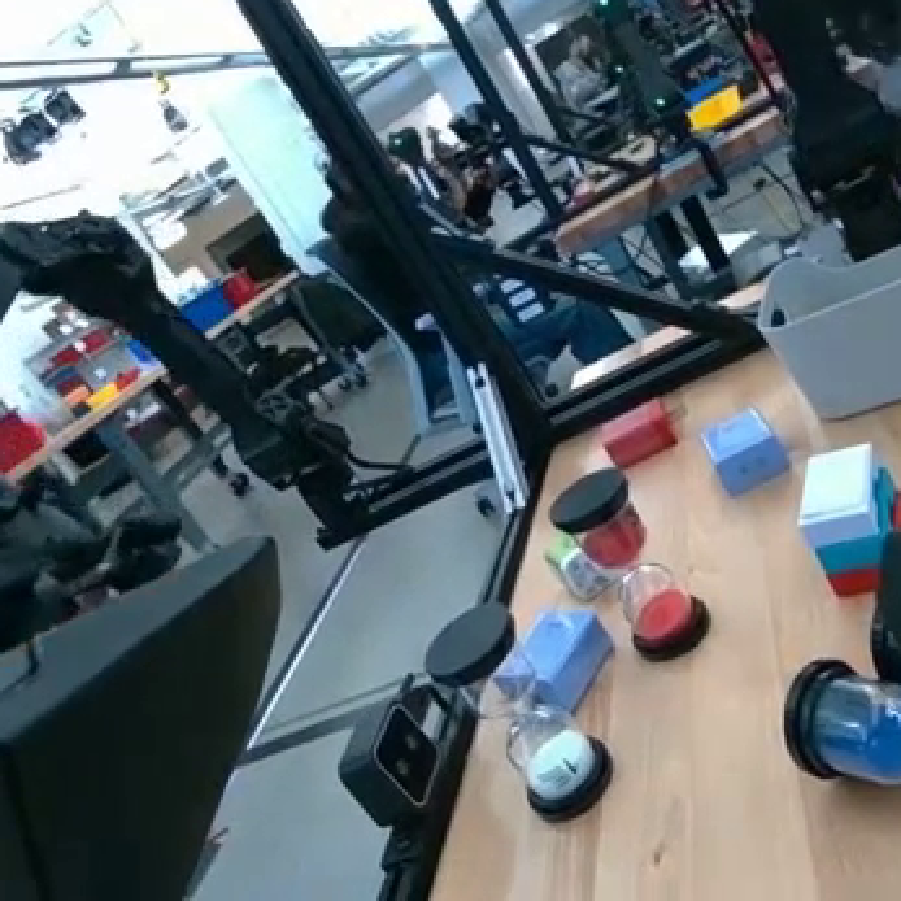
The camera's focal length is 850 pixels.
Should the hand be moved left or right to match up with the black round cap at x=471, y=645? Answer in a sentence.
The answer is left.

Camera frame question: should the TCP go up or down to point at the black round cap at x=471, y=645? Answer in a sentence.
Go down to aim at the black round cap at x=471, y=645.

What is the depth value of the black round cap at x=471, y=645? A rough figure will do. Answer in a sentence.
I'd estimate 382 mm.

